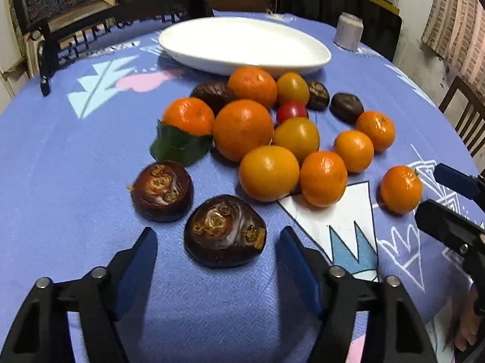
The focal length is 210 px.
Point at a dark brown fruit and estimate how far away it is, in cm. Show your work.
Position in the image: (224, 233)
Endpoints: (197, 260), (252, 208)
Apparent size = √((252 − 197)² + (260 − 208)²) = 76 px
Actual size ≈ 4.2 cm
Depth = focal length × actual size ÷ apparent size = 210 × 4.2 ÷ 76 = 11.6 cm
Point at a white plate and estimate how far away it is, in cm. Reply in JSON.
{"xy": [216, 45], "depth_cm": 29.5}
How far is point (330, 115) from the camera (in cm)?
20.3
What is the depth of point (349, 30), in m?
0.33
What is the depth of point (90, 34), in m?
0.28
